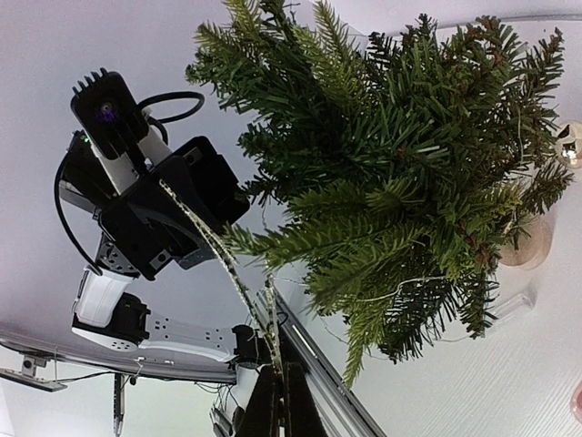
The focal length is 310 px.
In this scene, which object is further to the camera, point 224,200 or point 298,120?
point 224,200

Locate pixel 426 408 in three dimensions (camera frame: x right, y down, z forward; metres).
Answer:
(0.205, 0.272, 0.362)

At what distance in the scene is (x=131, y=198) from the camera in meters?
0.184

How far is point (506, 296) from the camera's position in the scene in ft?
1.041

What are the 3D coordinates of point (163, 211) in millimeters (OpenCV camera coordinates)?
(-70, -4, 170)

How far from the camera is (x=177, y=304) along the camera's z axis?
779 millimetres

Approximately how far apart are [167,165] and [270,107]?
0.081 meters

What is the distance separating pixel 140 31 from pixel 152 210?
0.565 m

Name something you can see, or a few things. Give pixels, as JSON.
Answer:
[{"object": "tree", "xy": [400, 174]}, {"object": "sign", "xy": [238, 287]}, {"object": "gold bauble", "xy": [572, 145]}]

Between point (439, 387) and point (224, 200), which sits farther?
point (439, 387)

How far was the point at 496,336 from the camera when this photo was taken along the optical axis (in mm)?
312

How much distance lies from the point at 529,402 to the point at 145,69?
0.839 meters

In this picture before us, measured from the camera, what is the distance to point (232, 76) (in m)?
0.148

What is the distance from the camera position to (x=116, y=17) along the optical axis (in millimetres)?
492

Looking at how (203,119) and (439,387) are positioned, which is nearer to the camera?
(439,387)

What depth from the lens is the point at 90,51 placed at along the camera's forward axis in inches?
19.52

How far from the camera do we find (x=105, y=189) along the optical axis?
244mm

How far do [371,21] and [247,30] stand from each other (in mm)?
646
